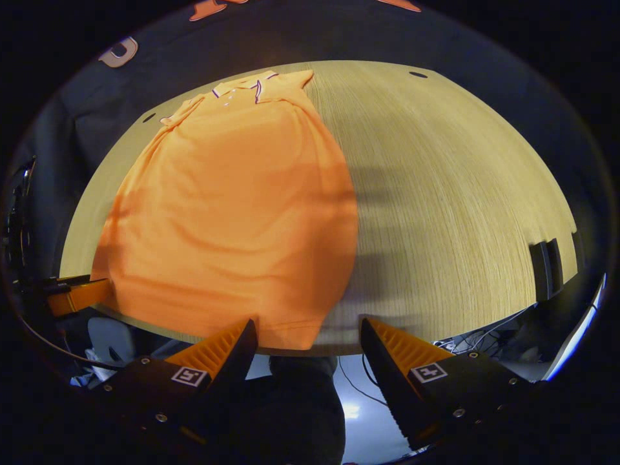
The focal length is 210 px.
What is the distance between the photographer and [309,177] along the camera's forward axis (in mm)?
191

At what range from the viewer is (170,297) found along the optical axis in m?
0.156

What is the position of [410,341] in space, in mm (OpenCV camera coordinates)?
(61, 73, 97)

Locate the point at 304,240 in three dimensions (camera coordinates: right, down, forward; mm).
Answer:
(-4, 7, 166)

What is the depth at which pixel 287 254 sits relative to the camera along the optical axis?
0.162m

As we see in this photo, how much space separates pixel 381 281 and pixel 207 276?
143mm

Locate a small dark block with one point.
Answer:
(546, 270)

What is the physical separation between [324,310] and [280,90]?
1.283 ft

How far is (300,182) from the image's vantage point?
18.9 centimetres

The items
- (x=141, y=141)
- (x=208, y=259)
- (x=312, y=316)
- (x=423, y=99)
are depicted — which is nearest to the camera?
(x=312, y=316)

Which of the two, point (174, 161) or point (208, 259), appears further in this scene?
point (174, 161)

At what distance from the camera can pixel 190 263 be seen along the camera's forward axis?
0.168 meters

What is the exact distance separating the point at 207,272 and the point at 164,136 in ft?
1.077

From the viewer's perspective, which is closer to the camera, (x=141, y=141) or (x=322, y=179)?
(x=322, y=179)

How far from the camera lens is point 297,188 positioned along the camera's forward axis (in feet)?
0.614

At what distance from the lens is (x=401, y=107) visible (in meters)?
0.245

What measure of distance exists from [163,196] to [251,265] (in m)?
0.163

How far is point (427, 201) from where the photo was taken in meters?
0.169
